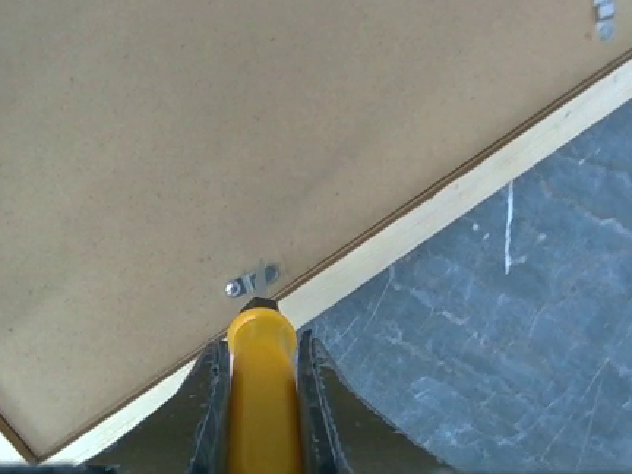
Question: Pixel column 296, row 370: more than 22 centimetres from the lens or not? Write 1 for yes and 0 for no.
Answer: 0

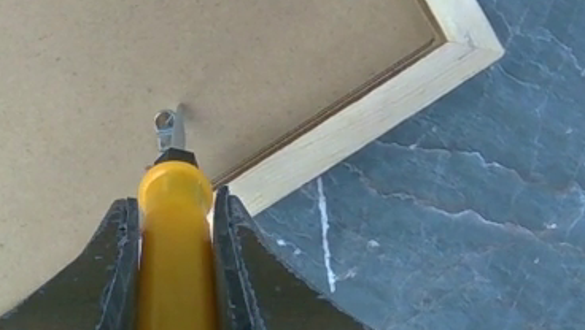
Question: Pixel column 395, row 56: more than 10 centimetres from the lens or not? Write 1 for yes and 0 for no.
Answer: 1

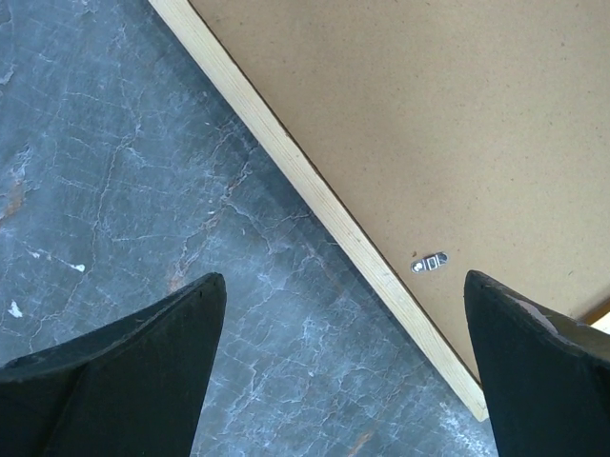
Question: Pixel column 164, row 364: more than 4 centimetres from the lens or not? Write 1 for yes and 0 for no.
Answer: 1

